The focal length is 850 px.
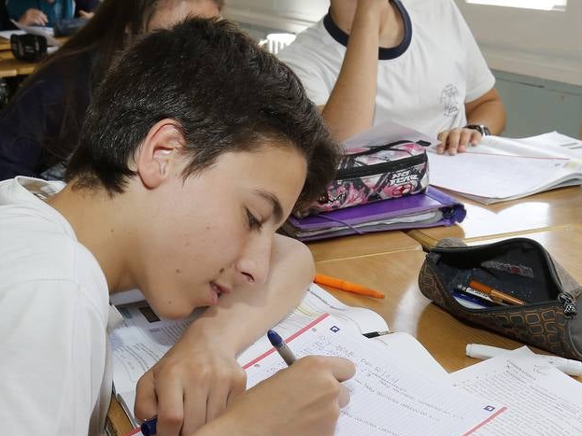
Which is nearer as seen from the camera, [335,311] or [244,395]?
[244,395]

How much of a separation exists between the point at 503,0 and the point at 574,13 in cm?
38

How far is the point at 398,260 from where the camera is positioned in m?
1.39

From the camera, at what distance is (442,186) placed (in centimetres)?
173

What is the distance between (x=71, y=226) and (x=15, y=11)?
4.17 metres

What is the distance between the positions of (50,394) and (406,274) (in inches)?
30.4

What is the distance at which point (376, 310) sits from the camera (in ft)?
3.89

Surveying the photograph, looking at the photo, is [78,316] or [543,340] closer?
[78,316]

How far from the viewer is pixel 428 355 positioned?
1028 mm

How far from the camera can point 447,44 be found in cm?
233

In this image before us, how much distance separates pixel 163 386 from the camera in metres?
0.86

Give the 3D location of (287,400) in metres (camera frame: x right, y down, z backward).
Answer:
(0.00, 0.17, -0.79)

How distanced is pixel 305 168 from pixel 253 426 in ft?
1.14

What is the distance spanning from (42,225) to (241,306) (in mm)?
351

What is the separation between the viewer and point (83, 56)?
1.96 meters

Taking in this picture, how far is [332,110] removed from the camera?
1.98 metres

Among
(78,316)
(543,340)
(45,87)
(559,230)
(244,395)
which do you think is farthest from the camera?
(45,87)

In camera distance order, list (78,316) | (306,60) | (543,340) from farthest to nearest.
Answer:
(306,60), (543,340), (78,316)

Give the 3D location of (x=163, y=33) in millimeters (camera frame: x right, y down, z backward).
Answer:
(-156, -223, -1030)

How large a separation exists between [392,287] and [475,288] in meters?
0.16

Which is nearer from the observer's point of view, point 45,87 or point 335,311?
point 335,311

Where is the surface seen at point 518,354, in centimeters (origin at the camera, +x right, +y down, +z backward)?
(27, 16, -103)

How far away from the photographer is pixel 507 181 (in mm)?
1761
